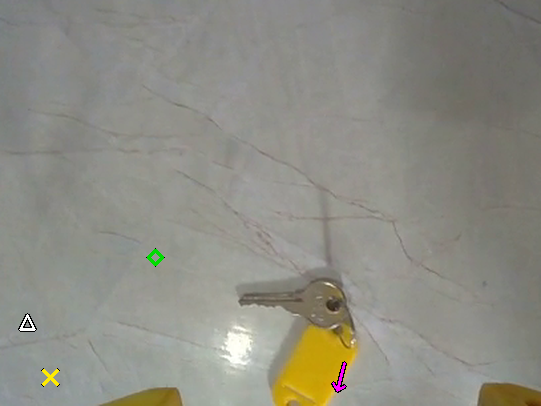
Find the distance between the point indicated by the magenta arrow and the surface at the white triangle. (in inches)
It comes to 5.4 inches.
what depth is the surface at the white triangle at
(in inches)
The camera is 9.3 inches from the surface at the white triangle.
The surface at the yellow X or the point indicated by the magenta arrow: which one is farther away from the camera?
The surface at the yellow X lies farther out.
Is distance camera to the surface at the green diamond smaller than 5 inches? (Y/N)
N
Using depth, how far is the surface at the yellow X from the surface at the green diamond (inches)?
Approximately 3.2 inches.
